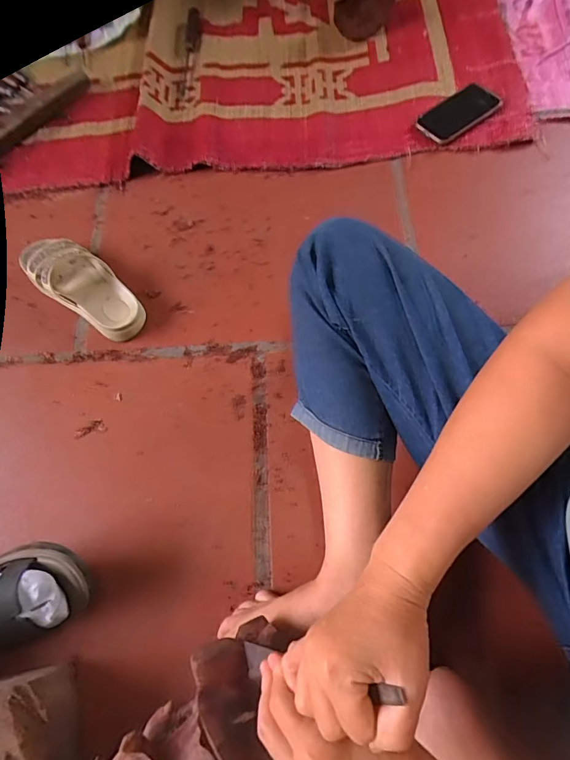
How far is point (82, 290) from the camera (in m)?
0.622
